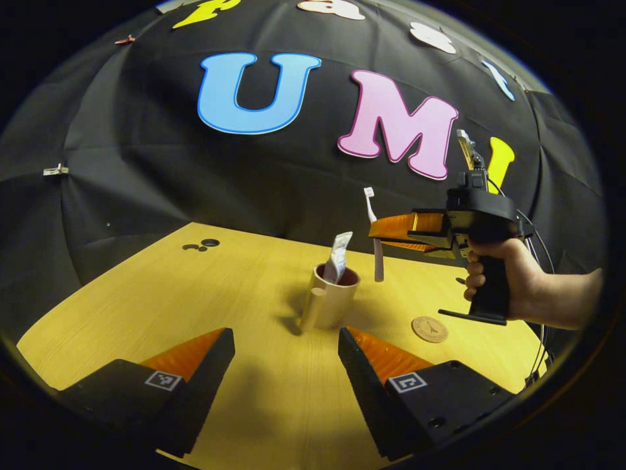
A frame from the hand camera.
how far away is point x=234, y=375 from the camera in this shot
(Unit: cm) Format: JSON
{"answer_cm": 19.7}
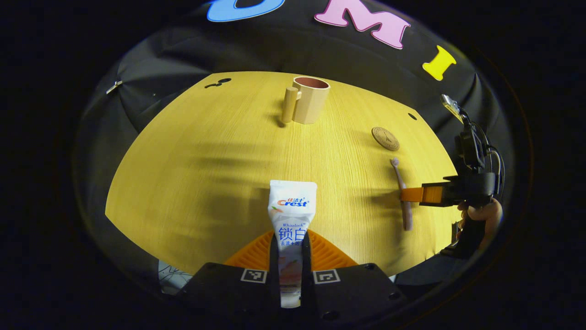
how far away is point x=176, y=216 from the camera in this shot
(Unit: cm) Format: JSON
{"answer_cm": 15.7}
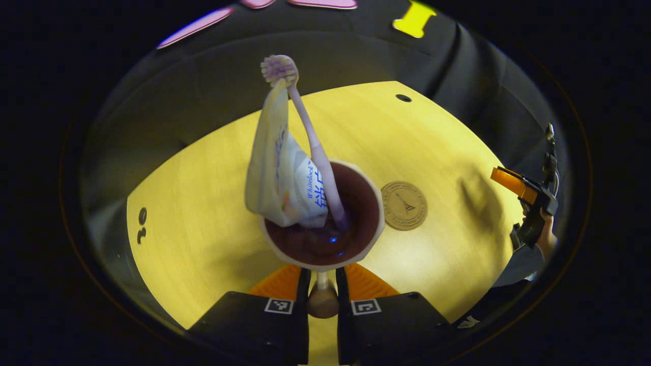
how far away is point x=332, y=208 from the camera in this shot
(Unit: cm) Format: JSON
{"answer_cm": 10.7}
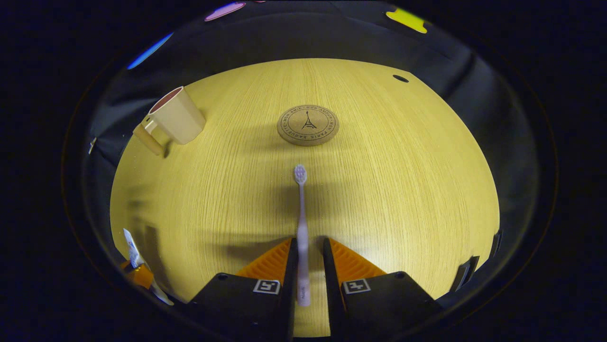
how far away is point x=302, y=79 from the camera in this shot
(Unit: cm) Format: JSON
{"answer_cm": 27.1}
